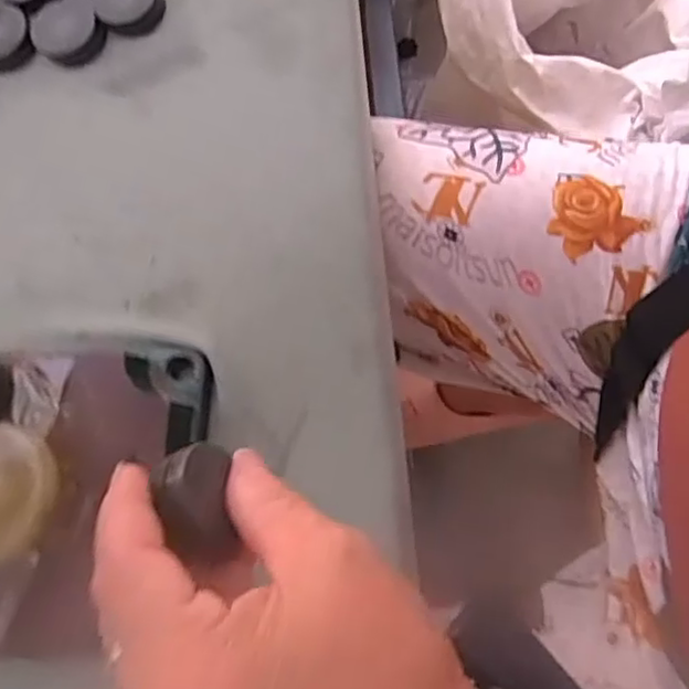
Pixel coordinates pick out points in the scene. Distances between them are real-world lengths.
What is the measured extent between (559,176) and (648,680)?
0.26 meters

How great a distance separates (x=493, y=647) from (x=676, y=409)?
5.02 inches

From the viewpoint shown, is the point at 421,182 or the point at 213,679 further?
the point at 421,182

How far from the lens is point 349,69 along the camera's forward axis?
0.37 m

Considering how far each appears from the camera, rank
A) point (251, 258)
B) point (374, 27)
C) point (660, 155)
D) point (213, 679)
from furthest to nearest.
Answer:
1. point (374, 27)
2. point (660, 155)
3. point (251, 258)
4. point (213, 679)

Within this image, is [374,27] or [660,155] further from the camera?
[374,27]

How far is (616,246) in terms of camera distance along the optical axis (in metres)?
0.36

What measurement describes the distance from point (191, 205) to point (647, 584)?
0.30 metres

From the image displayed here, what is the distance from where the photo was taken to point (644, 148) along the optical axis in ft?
1.26

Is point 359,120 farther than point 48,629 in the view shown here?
Yes

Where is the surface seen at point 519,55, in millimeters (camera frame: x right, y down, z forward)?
(146, -242, 559)

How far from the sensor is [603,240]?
365mm

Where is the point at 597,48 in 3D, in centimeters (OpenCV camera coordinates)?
(36.9, -43.4, 95.7)

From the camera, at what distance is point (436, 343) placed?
17.27 inches

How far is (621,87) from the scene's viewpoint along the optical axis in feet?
2.19

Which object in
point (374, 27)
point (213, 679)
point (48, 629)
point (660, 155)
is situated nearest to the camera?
point (213, 679)

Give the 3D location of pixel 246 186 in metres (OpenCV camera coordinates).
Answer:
(-0.045, -0.078, 0.352)

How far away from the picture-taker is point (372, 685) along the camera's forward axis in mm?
198

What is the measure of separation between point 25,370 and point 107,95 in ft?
0.48

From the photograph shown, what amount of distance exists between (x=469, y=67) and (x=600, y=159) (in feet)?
0.92

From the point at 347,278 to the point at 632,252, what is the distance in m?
0.16

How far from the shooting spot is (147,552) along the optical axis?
21.0 cm

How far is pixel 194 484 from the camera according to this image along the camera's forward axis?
237mm
